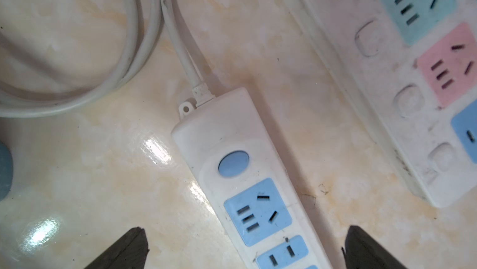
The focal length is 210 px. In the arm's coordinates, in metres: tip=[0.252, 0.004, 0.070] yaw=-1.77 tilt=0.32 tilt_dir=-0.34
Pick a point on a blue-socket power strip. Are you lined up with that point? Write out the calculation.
Blue-socket power strip: at (222, 127)
Where the gripper would land: (238, 199)
Gap right in the picture: about -0.009 m
Gap up in the picture: about 0.042 m
Picture right, in the arm's axes = (cos(yaw), sin(yaw)) = (cos(-1.77), sin(-1.77)) = (-0.198, -0.980)
Picture up, in the arm's axes = (-sin(yaw), cos(yaw)) = (0.980, -0.198)
Move = gap right * picture right + gap up * picture up = -0.009 * (-0.198, -0.980) + 0.042 * (0.980, -0.198) = (0.043, 0.001) m
New position = tip + move = (0.252, 0.004) + (0.043, 0.001) = (0.295, 0.005) m
Length of the move = sqrt(0.043^2 + 0.001^2) = 0.043 m
Lined up (within 0.02 m)? 0.043 >= 0.02, so no
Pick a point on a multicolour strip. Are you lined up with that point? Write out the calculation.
Multicolour strip: at (345, 7)
Where the gripper would land: (238, 199)
Gap right in the picture: about 0.058 m
Gap up in the picture: about 0.105 m
Picture right, in the arm's axes = (cos(yaw), sin(yaw)) = (cos(-1.77), sin(-1.77)) = (-0.198, -0.980)
Picture up, in the arm's axes = (-sin(yaw), cos(yaw)) = (0.980, -0.198)
Move = gap right * picture right + gap up * picture up = 0.058 * (-0.198, -0.980) + 0.105 * (0.980, -0.198) = (0.091, -0.078) m
New position = tip + move = (0.252, 0.004) + (0.091, -0.078) = (0.343, -0.074) m
Length of the move = sqrt(0.091^2 + (-0.078)^2) = 0.120 m
Lined up (within 0.02 m)? 0.120 >= 0.02, so no
